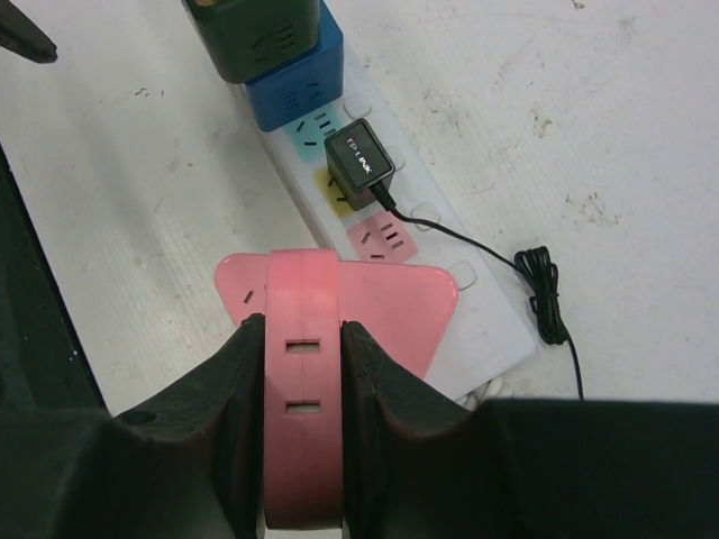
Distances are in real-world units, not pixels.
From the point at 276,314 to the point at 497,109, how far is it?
0.294m

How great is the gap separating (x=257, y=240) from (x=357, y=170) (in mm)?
104

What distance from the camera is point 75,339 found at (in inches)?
12.29

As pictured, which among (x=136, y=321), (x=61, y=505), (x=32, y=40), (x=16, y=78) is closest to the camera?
(x=61, y=505)

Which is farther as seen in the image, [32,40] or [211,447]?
[32,40]

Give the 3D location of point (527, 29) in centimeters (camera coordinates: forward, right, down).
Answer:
(35.9, 11.9, -17.2)

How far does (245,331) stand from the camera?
0.406 ft

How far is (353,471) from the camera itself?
103mm

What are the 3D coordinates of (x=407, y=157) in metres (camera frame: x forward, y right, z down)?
(0.309, 0.029, -0.070)

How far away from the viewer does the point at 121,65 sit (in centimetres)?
34.0

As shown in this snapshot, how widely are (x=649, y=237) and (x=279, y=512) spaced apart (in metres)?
0.328

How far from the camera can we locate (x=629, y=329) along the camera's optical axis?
0.332 metres

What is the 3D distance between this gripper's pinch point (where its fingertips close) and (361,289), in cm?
11.9

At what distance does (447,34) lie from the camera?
35.5cm

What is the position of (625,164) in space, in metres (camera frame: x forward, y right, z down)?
(0.347, 0.180, -0.072)

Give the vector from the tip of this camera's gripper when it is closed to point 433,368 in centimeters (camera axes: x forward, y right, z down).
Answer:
(14.3, 6.0, 4.0)

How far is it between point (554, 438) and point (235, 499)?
0.062 metres

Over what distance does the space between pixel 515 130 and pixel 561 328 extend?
137 mm

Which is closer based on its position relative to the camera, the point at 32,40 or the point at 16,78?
the point at 32,40

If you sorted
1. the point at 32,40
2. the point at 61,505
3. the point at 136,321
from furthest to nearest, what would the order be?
the point at 136,321, the point at 32,40, the point at 61,505

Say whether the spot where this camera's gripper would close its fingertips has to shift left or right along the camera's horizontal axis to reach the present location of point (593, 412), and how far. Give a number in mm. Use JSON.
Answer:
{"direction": "right", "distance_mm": 33}

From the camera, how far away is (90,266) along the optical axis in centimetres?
31.9

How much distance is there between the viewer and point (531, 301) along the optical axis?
12.79 inches

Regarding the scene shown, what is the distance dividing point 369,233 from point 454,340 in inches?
3.22

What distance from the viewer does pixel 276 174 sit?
1.097ft

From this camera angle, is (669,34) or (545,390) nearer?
(545,390)

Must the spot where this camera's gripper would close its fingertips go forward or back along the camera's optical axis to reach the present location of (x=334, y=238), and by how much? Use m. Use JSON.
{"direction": "forward", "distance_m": 0.152}
